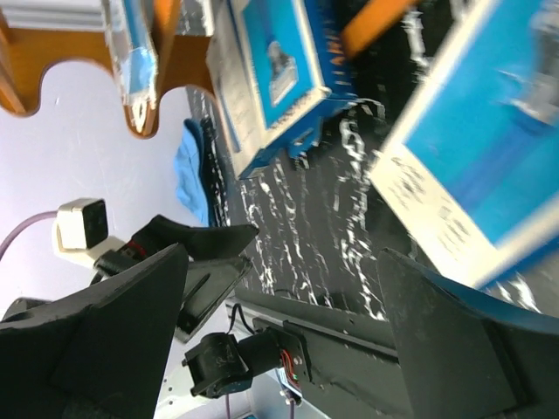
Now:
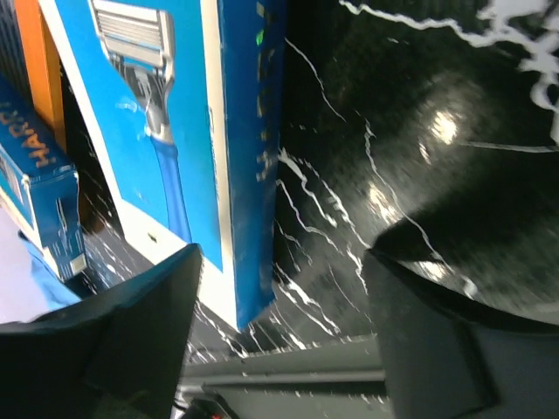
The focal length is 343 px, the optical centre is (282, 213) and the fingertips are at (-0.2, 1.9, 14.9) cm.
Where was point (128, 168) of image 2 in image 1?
[444, 123]
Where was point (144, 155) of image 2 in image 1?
[481, 119]
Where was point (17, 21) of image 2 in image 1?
out of view
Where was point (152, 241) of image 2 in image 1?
[405, 189]
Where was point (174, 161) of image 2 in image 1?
[529, 137]
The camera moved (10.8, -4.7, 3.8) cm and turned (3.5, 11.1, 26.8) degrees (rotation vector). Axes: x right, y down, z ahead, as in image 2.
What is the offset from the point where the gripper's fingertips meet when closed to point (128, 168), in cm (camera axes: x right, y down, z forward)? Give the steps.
In image 1: (444, 123)
Lens distortion: small
Corrected for the turn = (444, 123) rotated by (-3.5, -11.1, -26.8) degrees = (321, 105)
Disparity in x = 321 - 128 = 193 px
Pixels from centre = 321 - 282 = 39 px
Depth = (focal length × move right - pixels from centre × move ahead) / disparity = (343 × 10.8 - 39 × 3.8) / 193 = (3704.4 - 148.2) / 193 = 3556.2 / 193 = 18.4 cm
Right of the camera = (x - centre x) × depth / focal length = (128 - 282) × 18.4 / 343 = -8.3 cm
Down from the camera = (y - centre y) × depth / focal length = (168 - 213) × 18.4 / 343 = -2.4 cm
From the fingertips = (right, down, depth) - fingertips = (-8.3, -2.4, 18.4) - (-0.2, 1.9, 14.9) = (-8.1, -4.3, 3.5) cm
Is that point where the fingertips would close? no
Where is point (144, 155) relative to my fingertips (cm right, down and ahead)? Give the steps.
In image 1: (481, 119)
Lens distortion: small
Corrected for the turn = (481, 119) rotated by (-3.5, -11.1, -26.8) degrees = (348, 89)
Disparity in x = 348 - 144 = 204 px
Pixels from centre = 348 - 282 = 66 px
Depth = (focal length × move right - pixels from centre × move ahead) / disparity = (343 × 10.8 - 66 × 3.8) / 204 = (3704.4 - 250.8) / 204 = 3453.6 / 204 = 16.9 cm
Right of the camera = (x - centre x) × depth / focal length = (144 - 282) × 16.9 / 343 = -6.8 cm
Down from the camera = (y - centre y) × depth / focal length = (155 - 213) × 16.9 / 343 = -2.9 cm
From the fingertips = (right, down, depth) - fingertips = (-6.8, -2.9, 16.9) - (-0.2, 1.9, 14.9) = (-6.6, -4.8, 2.0) cm
Is that point where the fingertips would close? no
